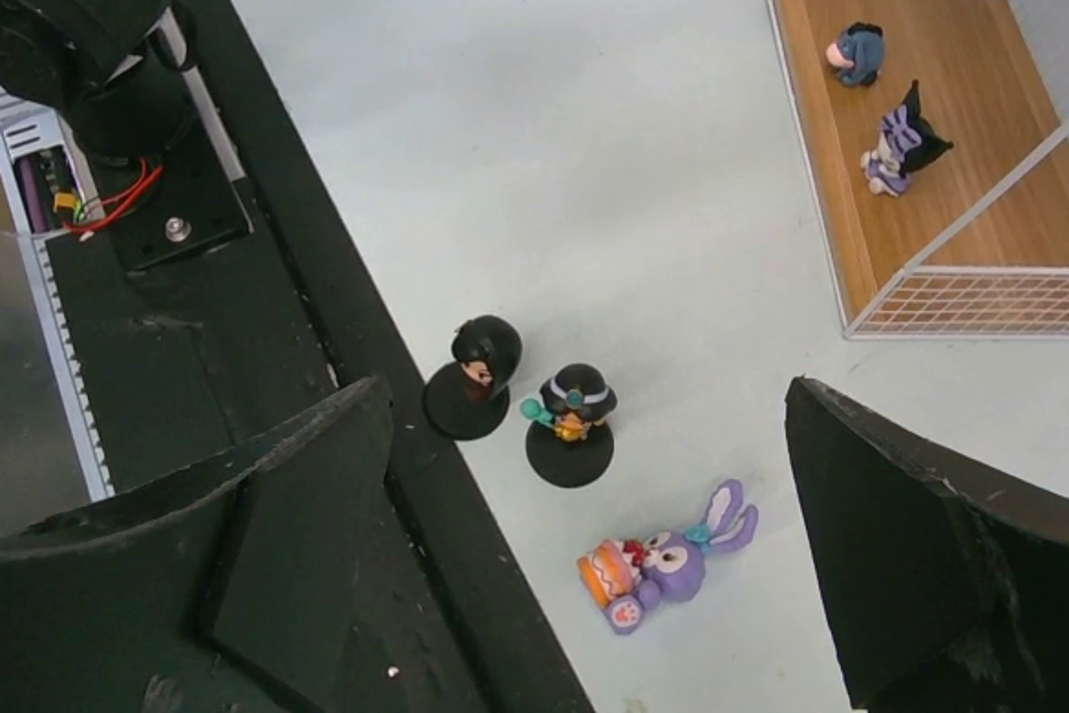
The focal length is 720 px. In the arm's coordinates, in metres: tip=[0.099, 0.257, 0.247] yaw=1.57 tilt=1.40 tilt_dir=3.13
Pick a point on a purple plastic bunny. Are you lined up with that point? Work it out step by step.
Purple plastic bunny: at (671, 564)
Where the gripper would land if it went straight down: (567, 577)
Offset right in the image ≈ 0.048 m
Offset up in the image ≈ 0.001 m
Image right, in the arm's axes = (cos(yaw), sin(yaw)) = (cos(1.57), sin(1.57)) = (0.001, 1.000)
Image up, in the arm's axes = (-sin(yaw), cos(yaw)) = (-1.000, 0.001)
Move = offset right × image right + offset up × image up = 0.048 × (0.001, 1.000) + 0.001 × (-1.000, 0.001) = (-0.001, 0.048) m
Target = tip + move = (0.099, 0.257) + (-0.001, 0.048) = (0.098, 0.305) m
Distance to move = √((-0.001)² + 0.048²) = 0.048 m
Lined up (within 0.02 m)? 0.048 ≥ 0.02, so no
